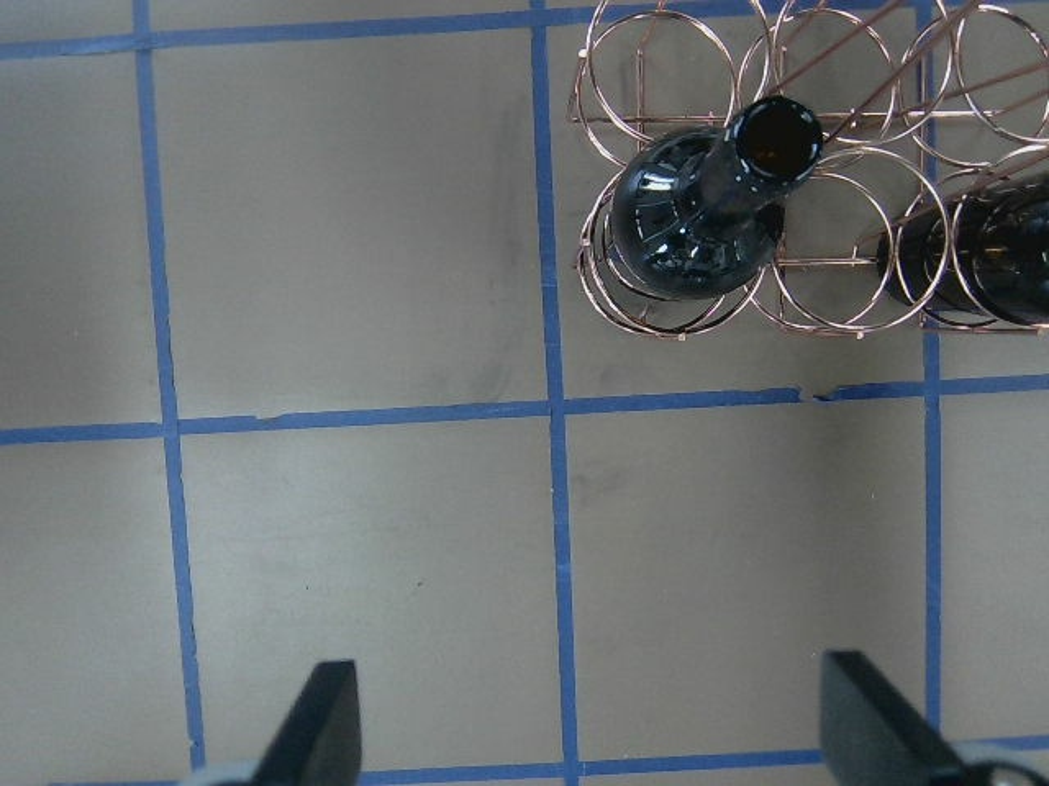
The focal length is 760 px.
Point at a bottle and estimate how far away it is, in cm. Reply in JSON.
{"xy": [697, 203], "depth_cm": 27.4}
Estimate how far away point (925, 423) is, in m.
0.478
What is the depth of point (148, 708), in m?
0.492
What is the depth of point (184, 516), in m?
0.483
